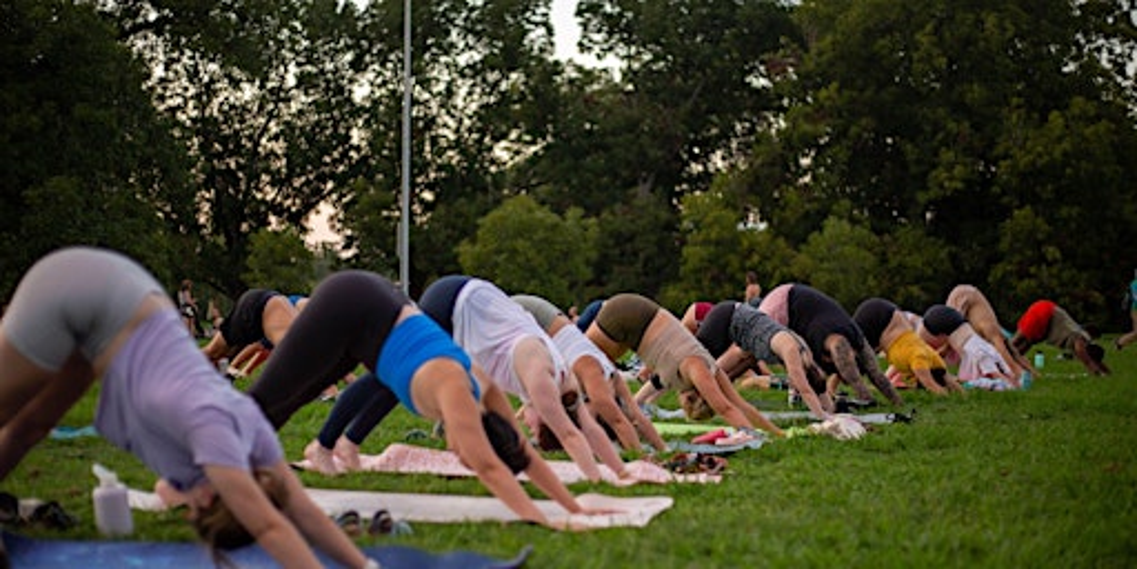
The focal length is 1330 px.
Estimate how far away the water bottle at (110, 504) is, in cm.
634.8
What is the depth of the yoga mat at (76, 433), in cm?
1063.3
